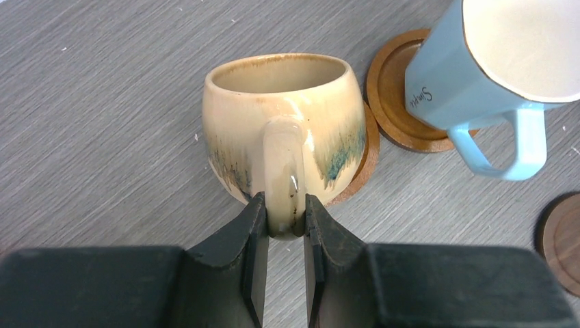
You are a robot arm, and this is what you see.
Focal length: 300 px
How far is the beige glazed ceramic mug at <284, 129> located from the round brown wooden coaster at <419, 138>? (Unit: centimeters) 17.0 cm.
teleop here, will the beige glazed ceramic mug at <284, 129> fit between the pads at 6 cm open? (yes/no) No.
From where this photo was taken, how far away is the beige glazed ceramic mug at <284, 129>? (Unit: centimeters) 12.2 cm.
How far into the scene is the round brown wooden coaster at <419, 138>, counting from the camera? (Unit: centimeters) 25.0 cm.
